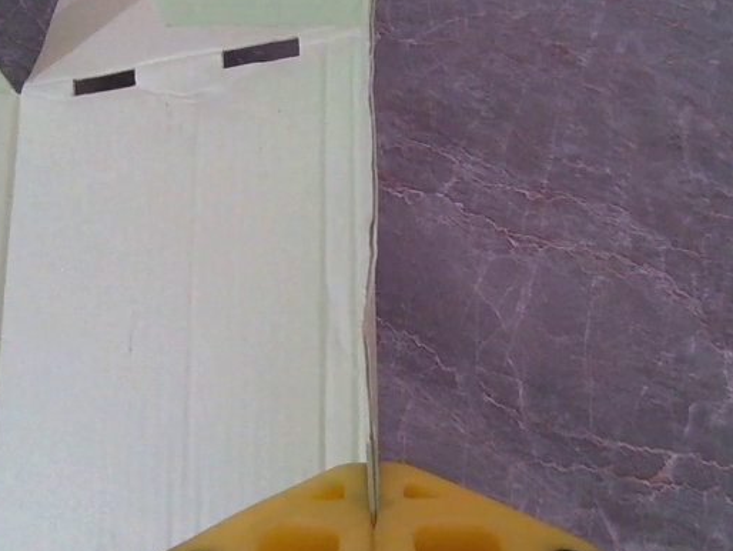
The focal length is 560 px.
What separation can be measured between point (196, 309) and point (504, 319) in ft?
0.316

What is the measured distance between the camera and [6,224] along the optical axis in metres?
0.149

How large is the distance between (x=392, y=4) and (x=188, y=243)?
0.414 feet

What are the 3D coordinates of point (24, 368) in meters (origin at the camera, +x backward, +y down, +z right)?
(-0.142, 0.024, -0.087)

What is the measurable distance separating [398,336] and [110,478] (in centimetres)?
8.8

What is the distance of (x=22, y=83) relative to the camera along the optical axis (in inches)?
7.03

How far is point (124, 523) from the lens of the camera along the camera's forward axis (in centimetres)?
13.3

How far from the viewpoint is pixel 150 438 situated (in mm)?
137

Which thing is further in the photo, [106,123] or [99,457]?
[106,123]

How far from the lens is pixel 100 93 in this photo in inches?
6.45

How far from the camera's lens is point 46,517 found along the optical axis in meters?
0.133

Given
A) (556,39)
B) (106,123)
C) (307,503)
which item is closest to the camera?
(307,503)

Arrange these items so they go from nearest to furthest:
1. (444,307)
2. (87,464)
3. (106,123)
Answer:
(87,464) → (106,123) → (444,307)

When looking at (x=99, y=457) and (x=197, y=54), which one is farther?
(x=197, y=54)

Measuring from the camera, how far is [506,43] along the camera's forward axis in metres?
0.216

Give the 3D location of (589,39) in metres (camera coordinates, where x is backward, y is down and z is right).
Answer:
(-0.223, -0.096, 0.090)

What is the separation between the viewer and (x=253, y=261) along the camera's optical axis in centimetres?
15.4

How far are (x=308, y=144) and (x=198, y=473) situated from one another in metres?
0.096

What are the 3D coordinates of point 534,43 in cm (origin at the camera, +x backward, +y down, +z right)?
(-21.8, -9.1, 6.6)

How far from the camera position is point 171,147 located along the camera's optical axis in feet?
0.524

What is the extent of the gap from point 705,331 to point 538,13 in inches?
5.44

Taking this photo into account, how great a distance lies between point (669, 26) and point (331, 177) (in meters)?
0.172

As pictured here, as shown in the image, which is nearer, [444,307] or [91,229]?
[91,229]
